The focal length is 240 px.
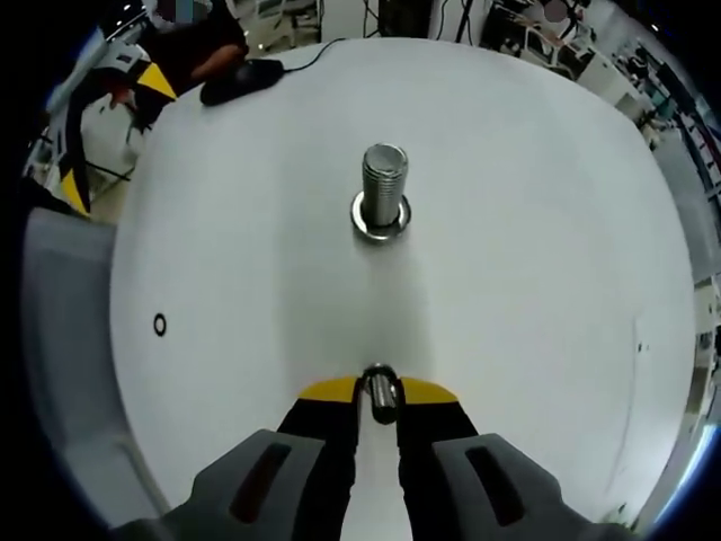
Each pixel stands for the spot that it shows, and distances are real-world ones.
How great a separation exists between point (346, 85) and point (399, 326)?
0.751ft

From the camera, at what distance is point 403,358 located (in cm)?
13.6

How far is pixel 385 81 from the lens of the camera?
7.28 inches

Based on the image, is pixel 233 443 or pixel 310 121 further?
pixel 310 121

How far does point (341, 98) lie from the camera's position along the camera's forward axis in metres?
0.178

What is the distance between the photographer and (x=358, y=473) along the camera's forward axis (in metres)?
0.119

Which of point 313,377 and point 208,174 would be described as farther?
point 208,174

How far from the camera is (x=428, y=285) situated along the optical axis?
0.144m

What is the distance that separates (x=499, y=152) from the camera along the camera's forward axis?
16.8 cm

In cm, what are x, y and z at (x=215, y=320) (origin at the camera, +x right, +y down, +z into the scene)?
(-10.6, 3.1, 13.9)

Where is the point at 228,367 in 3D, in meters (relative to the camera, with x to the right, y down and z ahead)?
(-0.095, 0.062, 0.133)

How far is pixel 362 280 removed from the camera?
0.145 metres

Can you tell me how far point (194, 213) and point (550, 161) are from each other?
335 millimetres

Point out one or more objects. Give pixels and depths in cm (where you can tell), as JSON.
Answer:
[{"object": "small bolt", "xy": [382, 395]}, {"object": "loose washer", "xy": [161, 325]}, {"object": "large bolt", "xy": [383, 192], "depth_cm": 9.9}]

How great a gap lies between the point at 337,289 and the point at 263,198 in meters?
0.087

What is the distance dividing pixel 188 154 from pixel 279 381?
0.233 meters

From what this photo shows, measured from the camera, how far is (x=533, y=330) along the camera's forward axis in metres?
0.138
